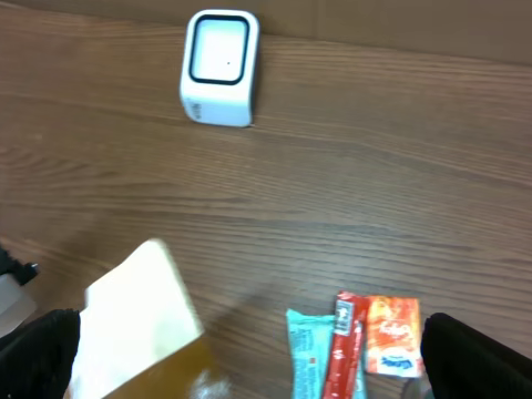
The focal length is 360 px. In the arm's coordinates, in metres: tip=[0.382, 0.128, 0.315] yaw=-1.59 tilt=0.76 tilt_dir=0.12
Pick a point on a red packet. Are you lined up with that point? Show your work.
Red packet: at (351, 304)
Spot straight below the gripper: (289, 320)
Error right in the picture ~ 0.065 m
Error up in the picture ~ 0.016 m
Picture right, in the arm's axes = (cos(yaw), sin(yaw)) = (cos(-1.59), sin(-1.59)) = (-0.019, -1.000)
Picture up, in the arm's axes = (-sin(yaw), cos(yaw)) = (1.000, -0.019)
Move = error right * picture right + error up * picture up = 0.065 * (-0.019, -1.000) + 0.016 * (1.000, -0.019) = (0.015, -0.065) m
New position = tip + move = (0.382, 0.128) + (0.015, -0.065) = (0.397, 0.063) m
Length of the move = sqrt(0.015**2 + (-0.065)**2) = 0.067 m
Lined up (within 0.02 m)? 0.067 >= 0.02, so no
